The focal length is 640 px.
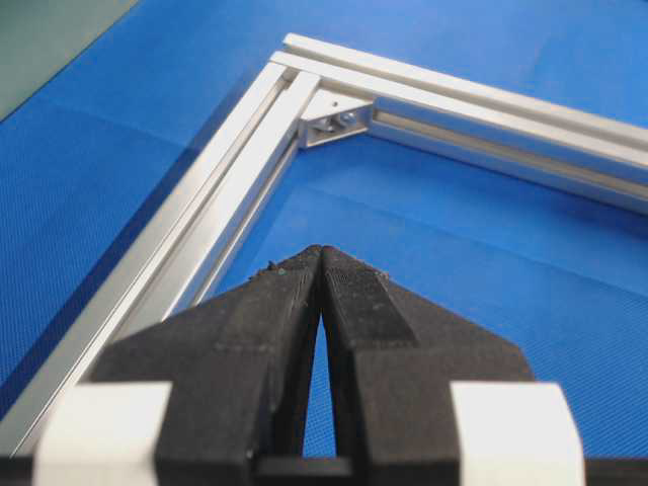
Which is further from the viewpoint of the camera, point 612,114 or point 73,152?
point 612,114

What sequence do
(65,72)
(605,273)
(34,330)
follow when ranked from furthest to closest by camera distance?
(65,72)
(605,273)
(34,330)

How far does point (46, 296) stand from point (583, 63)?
0.333 metres

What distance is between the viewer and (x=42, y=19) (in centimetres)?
37.2

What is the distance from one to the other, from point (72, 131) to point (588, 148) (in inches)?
9.85

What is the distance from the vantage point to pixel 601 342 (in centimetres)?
26.0

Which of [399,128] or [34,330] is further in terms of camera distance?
[399,128]

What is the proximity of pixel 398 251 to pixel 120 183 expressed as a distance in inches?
5.18

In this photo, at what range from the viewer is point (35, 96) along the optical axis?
33.8 centimetres

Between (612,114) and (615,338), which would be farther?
(612,114)

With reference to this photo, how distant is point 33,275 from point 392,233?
153mm

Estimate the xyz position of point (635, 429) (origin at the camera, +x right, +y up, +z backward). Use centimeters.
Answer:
(11.8, -7.0, -23.4)

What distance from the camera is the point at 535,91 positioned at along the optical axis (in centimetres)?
37.1

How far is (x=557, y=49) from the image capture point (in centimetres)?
40.4

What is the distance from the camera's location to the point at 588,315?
0.269 m

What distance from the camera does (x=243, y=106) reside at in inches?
11.82

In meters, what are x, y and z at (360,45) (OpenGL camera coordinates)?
(0.029, 0.118, -0.391)

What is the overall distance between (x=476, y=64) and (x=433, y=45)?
0.097ft

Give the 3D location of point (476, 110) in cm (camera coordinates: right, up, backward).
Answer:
(7.8, 6.1, -30.5)

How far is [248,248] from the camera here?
27.7cm

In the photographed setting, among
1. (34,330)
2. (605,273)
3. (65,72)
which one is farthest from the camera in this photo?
(65,72)

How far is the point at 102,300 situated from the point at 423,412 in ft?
0.574

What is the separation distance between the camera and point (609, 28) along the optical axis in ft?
1.391
